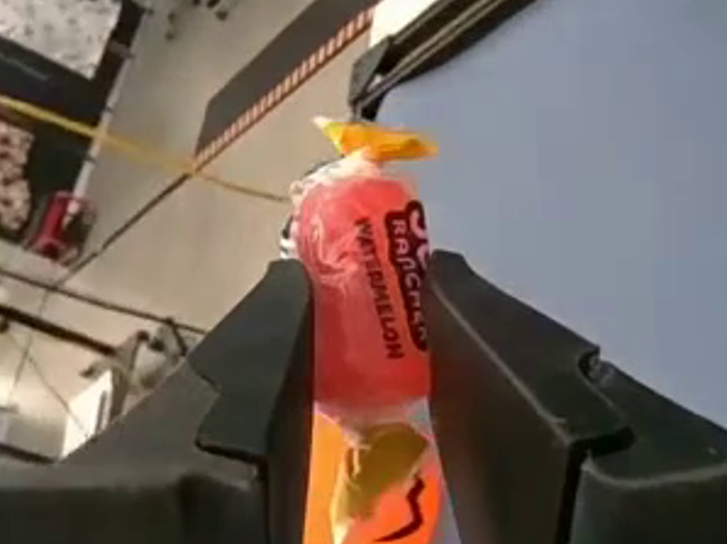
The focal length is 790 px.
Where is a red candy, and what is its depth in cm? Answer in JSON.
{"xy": [359, 232], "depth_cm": 10.3}
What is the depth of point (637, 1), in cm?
57.1
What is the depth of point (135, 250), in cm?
445.8
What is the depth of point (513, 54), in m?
0.670
